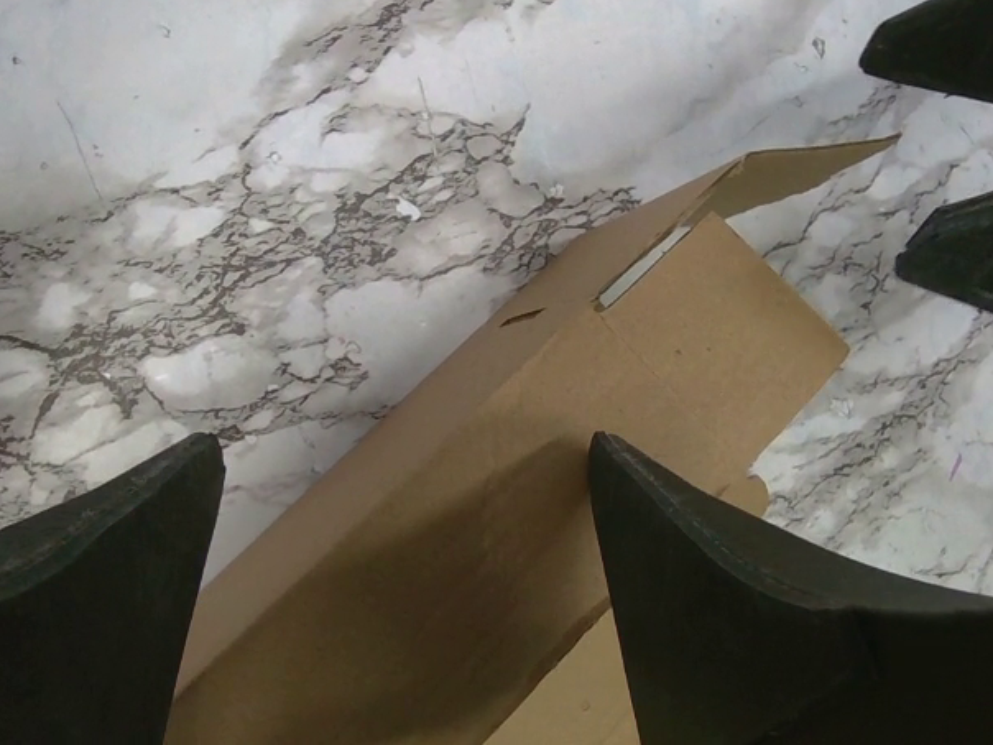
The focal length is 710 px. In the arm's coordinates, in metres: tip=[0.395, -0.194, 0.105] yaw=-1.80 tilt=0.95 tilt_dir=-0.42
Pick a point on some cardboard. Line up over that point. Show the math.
Cardboard: at (388, 620)
Going straight down, the gripper lands at: (396, 446)
Error right in the picture ≈ -0.004 m
Error up in the picture ≈ -0.033 m
Picture right, in the arm's axes = (cos(yaw), sin(yaw)) = (cos(-1.80), sin(-1.80)) = (-0.227, -0.974)
Picture up, in the arm's axes = (-sin(yaw), cos(yaw)) = (0.974, -0.227)
Move = error right × picture right + error up × picture up = -0.004 × (-0.227, -0.974) + (-0.033) × (0.974, -0.227) = (-0.031, 0.011) m
Target = tip + move = (0.395, -0.194) + (-0.031, 0.011) = (0.364, -0.183) m
Distance to move = √((-0.031)² + 0.011²) = 0.033 m
Lined up to begin with (within 0.02 m)? 0.033 ≥ 0.02, so no
